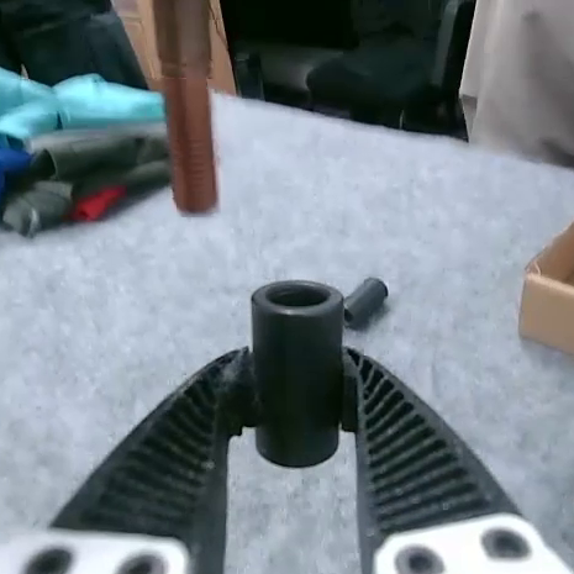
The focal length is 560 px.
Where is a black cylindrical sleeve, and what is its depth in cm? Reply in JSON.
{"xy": [296, 372], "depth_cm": 11.4}
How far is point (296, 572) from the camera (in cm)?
21.8
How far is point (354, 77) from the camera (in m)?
1.735
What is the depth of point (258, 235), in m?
0.434
